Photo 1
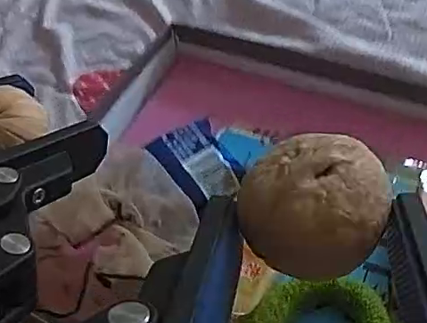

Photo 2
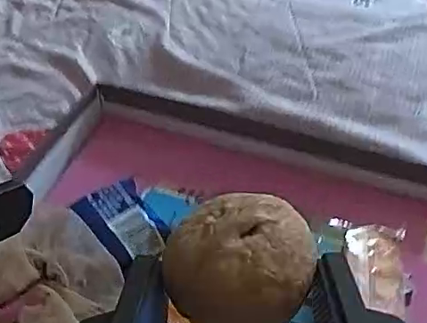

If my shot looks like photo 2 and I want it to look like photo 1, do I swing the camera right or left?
Left.
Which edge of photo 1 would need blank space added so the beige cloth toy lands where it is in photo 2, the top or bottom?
Top.
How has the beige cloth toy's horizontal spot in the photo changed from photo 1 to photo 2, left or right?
Left.
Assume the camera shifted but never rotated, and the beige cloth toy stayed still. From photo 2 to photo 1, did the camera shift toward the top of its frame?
No.
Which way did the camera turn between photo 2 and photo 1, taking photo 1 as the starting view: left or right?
Right.
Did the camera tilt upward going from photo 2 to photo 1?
No.
